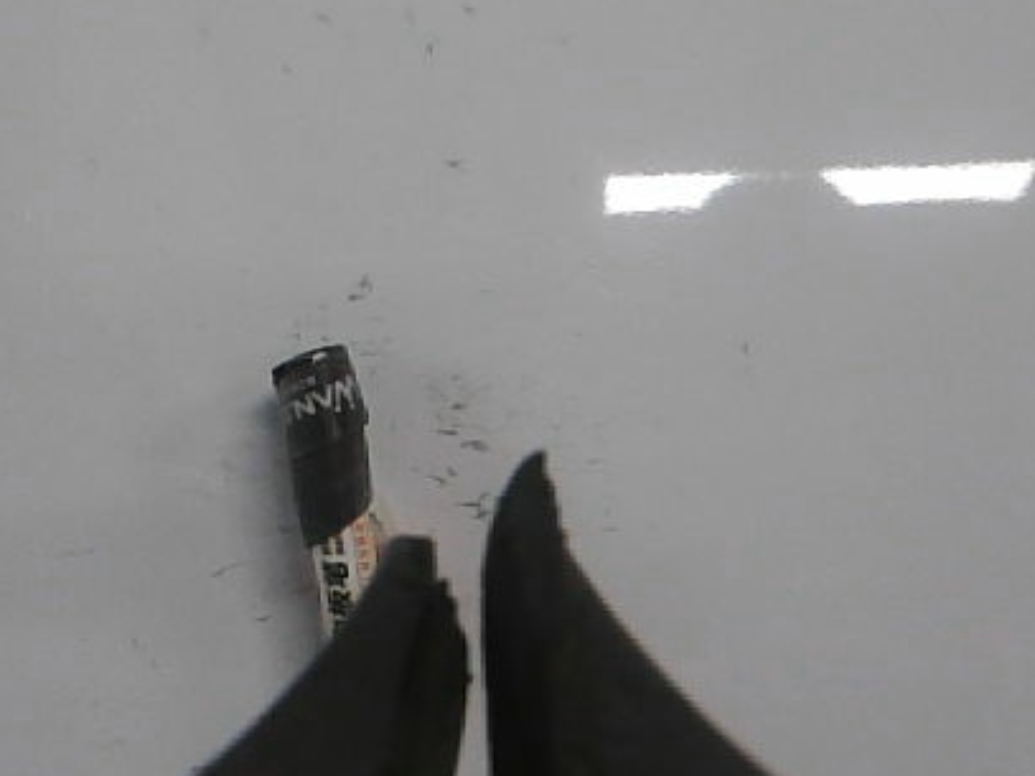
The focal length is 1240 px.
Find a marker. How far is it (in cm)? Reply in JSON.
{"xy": [319, 393], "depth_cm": 29.8}
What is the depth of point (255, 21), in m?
0.32
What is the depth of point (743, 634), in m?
0.33
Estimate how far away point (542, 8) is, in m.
0.32
